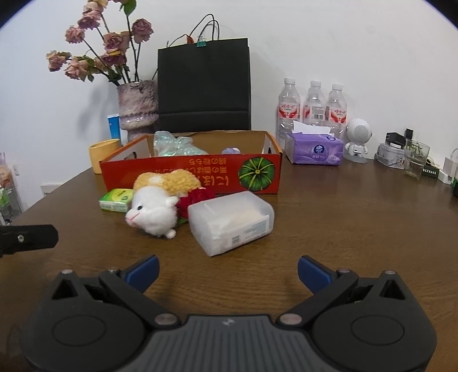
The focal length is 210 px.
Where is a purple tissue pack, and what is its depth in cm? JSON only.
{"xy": [315, 150], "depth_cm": 48.4}
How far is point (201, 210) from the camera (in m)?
0.238
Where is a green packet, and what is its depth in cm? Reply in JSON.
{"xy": [116, 199], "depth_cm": 31.7}
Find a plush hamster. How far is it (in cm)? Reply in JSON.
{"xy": [157, 206], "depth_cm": 24.1}
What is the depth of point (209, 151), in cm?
55.3
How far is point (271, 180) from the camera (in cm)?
34.6
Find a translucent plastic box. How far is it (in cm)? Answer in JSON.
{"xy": [232, 223], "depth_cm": 22.5}
